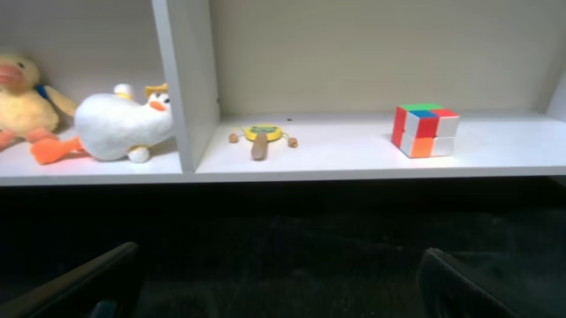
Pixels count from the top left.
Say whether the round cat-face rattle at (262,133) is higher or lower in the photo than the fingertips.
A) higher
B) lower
A
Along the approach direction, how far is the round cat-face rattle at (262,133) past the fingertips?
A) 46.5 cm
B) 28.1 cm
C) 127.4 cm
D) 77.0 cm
B
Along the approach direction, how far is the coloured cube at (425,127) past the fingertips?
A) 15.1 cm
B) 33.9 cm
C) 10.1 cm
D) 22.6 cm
D
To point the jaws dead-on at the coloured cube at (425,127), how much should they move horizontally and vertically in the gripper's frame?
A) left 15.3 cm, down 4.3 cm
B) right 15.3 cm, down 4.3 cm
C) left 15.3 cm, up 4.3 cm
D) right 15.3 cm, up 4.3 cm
B
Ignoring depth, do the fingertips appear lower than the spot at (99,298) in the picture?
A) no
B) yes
A
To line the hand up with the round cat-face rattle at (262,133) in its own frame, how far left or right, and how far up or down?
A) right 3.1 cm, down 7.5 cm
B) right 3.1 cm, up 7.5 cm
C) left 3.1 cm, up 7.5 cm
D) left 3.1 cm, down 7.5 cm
D
